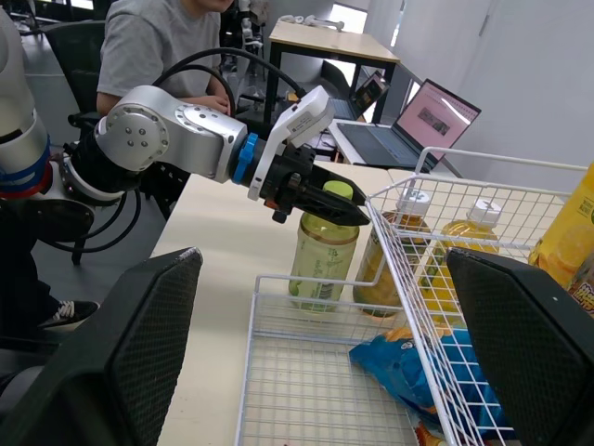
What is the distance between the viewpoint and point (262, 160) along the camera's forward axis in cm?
31.1

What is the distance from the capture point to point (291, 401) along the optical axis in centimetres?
31.8

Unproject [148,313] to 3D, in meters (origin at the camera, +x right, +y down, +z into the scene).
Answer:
(-0.028, 0.017, 0.068)

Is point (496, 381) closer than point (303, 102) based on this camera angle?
Yes

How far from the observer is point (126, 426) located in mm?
62

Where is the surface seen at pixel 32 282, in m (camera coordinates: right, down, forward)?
(-0.706, 0.153, 0.954)

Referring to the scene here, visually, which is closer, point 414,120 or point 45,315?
point 45,315

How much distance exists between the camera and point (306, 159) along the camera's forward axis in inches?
12.92

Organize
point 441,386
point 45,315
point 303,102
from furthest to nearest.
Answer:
1. point 45,315
2. point 303,102
3. point 441,386

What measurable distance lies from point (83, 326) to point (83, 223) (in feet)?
1.160

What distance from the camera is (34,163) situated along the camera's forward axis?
0.313 m

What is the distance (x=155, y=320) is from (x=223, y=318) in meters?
0.328

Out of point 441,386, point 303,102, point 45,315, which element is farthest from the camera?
point 45,315

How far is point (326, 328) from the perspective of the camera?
0.395m

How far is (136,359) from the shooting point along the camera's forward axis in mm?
63

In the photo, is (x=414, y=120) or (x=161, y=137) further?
(x=414, y=120)

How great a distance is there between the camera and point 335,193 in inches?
13.33

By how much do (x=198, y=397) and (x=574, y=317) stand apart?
1.029 feet

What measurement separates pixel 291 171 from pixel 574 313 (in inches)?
10.67

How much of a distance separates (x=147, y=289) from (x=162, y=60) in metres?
1.062

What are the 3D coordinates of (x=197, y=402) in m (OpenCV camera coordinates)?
(-0.087, 0.152, 0.309)

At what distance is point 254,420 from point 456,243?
0.792 feet

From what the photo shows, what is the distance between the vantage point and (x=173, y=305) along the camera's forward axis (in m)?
0.081
